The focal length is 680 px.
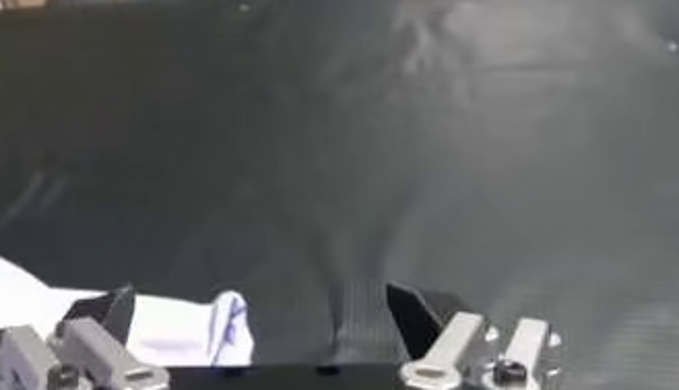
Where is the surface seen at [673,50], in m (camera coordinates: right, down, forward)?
(0.194, -0.086, 0.429)

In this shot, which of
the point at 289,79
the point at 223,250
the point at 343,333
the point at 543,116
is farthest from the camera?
the point at 289,79

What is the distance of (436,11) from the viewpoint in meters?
0.490

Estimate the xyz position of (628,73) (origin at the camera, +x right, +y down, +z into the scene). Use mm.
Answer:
(164, -72, 418)

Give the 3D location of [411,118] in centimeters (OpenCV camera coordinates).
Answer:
(4.0, -4.5, 40.5)

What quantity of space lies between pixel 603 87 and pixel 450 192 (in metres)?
0.124

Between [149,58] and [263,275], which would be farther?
[149,58]

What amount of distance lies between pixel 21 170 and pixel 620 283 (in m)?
0.329

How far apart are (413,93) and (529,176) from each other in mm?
94

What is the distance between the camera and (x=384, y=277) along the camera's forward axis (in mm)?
320

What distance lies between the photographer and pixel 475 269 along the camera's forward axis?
1.049 ft

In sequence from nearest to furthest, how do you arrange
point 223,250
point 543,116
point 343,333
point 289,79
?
point 343,333
point 223,250
point 543,116
point 289,79

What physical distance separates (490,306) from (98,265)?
0.617 feet

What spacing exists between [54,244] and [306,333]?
0.491 ft

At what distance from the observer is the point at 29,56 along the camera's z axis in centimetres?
50.1

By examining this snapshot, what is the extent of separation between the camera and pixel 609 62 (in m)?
0.426

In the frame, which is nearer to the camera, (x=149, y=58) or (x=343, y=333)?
(x=343, y=333)

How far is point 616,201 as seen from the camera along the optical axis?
0.345m

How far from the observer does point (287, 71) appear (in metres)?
0.453

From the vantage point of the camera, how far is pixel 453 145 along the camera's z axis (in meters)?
0.383

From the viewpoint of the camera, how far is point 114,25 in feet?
1.720

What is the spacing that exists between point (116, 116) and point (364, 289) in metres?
0.216
